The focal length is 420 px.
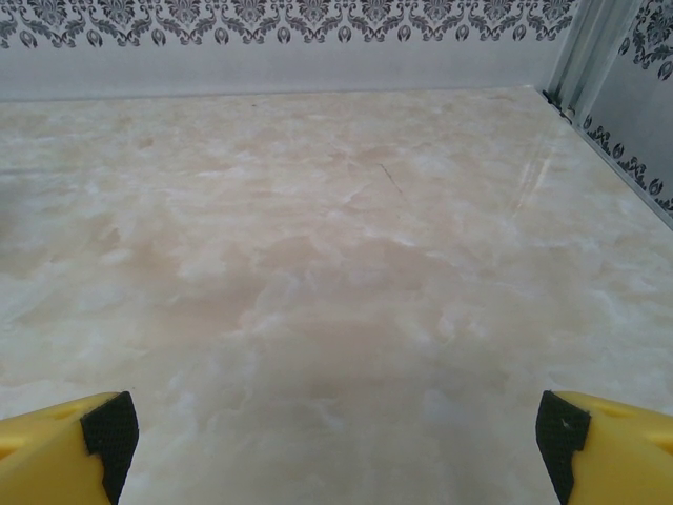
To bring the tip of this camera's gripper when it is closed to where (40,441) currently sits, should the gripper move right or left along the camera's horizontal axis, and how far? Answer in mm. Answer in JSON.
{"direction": "left", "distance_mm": 50}

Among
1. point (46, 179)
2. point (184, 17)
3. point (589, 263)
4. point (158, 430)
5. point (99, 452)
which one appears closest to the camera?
point (99, 452)

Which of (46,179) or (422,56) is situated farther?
(422,56)

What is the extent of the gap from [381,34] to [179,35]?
0.639ft

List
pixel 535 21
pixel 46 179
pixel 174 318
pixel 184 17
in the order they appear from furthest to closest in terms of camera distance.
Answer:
pixel 535 21
pixel 184 17
pixel 46 179
pixel 174 318

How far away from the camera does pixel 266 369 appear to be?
0.20 metres

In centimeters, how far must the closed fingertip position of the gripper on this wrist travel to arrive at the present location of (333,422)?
9.5

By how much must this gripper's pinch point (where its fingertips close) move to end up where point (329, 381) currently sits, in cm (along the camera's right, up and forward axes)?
(-0.4, -2.3, 10.1)

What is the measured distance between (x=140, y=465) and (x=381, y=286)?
143mm

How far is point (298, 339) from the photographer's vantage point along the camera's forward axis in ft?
0.69

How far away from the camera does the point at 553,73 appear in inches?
17.49

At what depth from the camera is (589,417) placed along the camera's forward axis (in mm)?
76

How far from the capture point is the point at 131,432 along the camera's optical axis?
0.09 meters

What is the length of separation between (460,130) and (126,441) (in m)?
0.35

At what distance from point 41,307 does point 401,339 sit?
193 mm

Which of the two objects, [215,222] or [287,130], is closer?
[215,222]

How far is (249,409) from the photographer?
0.604 ft

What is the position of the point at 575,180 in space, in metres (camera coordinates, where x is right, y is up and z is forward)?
(0.182, 0.058, 0.312)

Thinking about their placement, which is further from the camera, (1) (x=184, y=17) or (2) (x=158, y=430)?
(1) (x=184, y=17)

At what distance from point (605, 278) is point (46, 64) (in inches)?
19.85

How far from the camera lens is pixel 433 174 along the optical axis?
315mm

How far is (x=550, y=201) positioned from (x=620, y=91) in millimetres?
204

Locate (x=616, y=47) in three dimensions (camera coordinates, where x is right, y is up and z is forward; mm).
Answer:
(273, 204, 399)

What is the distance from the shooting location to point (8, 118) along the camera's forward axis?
0.36m

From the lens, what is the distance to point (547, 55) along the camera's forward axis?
436 mm

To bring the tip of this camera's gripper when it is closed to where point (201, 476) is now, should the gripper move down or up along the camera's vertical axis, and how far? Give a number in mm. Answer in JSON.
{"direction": "down", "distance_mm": 53}

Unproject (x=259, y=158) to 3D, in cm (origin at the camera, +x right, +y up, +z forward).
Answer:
(-6.1, 7.7, 32.5)
